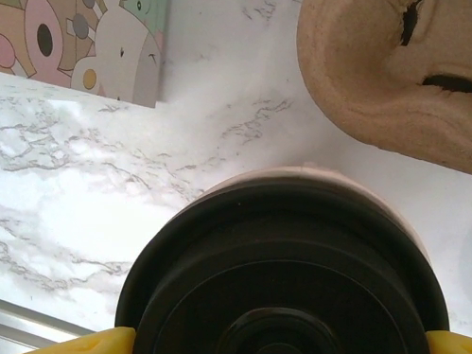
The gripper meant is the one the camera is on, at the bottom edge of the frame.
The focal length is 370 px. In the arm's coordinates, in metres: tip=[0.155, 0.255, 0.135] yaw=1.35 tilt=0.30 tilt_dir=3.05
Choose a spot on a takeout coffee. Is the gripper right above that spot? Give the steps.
Takeout coffee: pixel (279, 258)
Where the gripper would land: (279, 346)
Error right in the picture ≈ 0.000 m
Error up in the picture ≈ 0.026 m
Picture right, in the arm's axes = (cos(yaw), sin(yaw)) = (cos(1.35), sin(1.35)) = (0.219, 0.976)
Picture up, in the arm's axes = (-sin(yaw), cos(yaw)) = (-0.976, 0.219)
Move = error right × picture right + error up × picture up = 0.000 × (0.219, 0.976) + 0.026 × (-0.976, 0.219) = (-0.025, 0.006) m
Target = tip + move = (0.155, 0.255) + (-0.025, 0.006) = (0.130, 0.261) m
Distance to move = √((-0.025)² + 0.006²) = 0.026 m
Lined up (within 0.02 m)? 0.026 ≥ 0.02, so no
